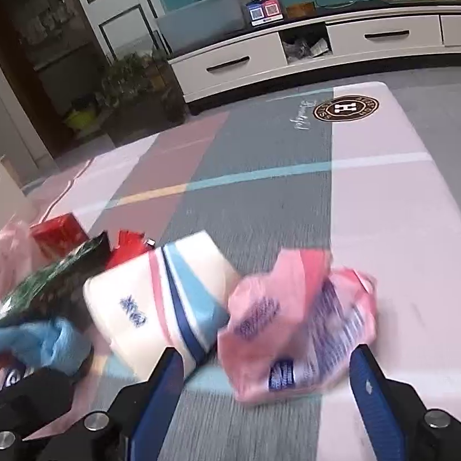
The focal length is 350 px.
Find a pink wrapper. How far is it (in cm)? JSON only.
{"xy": [297, 333], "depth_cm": 14.6}
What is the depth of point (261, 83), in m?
1.650
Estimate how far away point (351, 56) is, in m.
1.472
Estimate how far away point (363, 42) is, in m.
1.409
